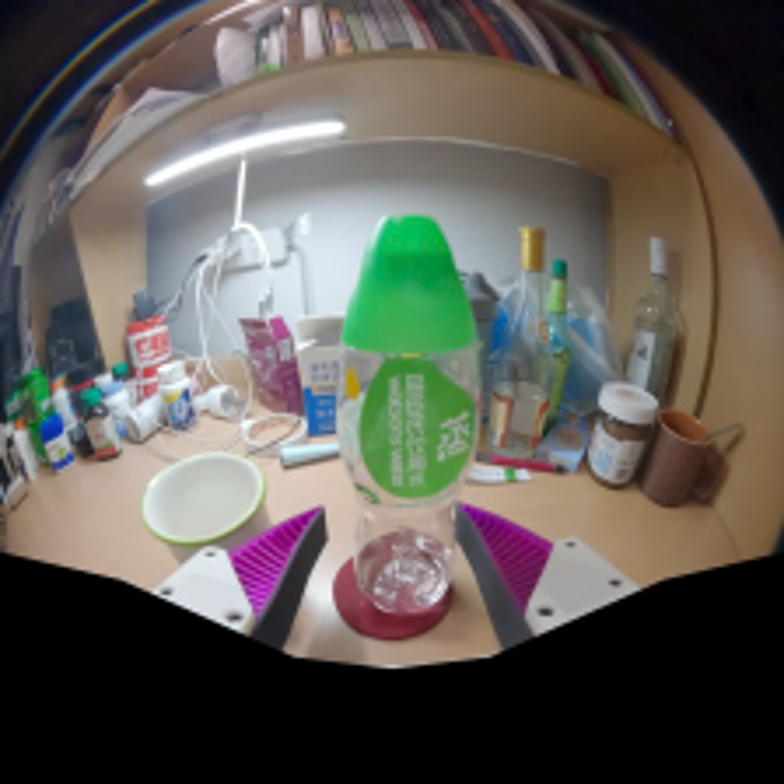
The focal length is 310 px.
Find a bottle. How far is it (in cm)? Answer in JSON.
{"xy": [411, 348], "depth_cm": 10.6}
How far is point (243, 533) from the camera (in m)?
0.15
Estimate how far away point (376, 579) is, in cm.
14.8
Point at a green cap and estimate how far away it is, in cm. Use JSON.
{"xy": [411, 295], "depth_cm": 10.3}
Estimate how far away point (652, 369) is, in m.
0.30
